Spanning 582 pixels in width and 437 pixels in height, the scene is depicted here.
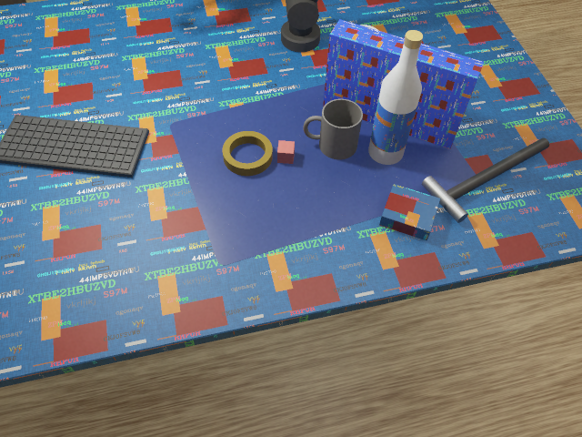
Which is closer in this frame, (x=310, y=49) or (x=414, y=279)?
(x=414, y=279)

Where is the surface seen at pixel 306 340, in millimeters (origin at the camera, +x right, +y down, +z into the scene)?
(46, 355, 1605)

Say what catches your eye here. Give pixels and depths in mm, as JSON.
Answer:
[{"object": "cube", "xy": [285, 152], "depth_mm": 1150}, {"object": "hammer", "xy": [479, 179], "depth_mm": 1132}]

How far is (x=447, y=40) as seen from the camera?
55.82 inches

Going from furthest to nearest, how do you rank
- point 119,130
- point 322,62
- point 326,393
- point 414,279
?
point 326,393, point 322,62, point 119,130, point 414,279

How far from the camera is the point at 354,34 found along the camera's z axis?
111.0 centimetres

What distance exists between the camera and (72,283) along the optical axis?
1008 mm

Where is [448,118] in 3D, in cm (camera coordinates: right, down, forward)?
(32.7, -20.6, 114.5)

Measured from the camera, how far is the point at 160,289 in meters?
1.006

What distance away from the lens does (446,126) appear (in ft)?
3.814

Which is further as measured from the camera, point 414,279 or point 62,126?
point 62,126

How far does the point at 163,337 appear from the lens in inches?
37.57

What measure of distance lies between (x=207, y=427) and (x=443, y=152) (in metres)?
0.926

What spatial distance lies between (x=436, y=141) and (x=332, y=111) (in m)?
0.239

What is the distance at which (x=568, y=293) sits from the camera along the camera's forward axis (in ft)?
5.605

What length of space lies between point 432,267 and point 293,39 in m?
0.667

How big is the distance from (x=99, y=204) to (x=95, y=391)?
661 mm

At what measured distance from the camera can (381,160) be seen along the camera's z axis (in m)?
1.174
